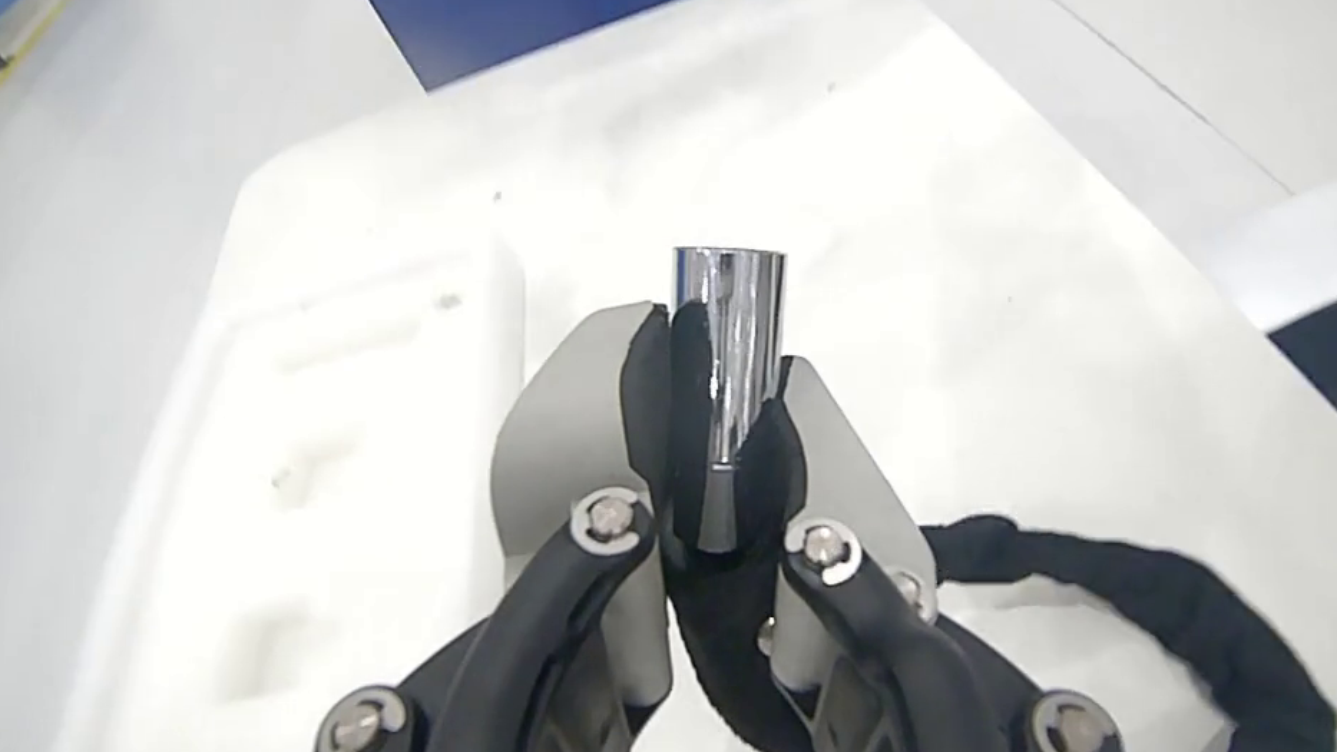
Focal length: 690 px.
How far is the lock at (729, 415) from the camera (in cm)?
11.8
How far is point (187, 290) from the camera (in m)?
1.595
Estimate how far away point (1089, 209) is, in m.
0.370
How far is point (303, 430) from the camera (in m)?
0.369
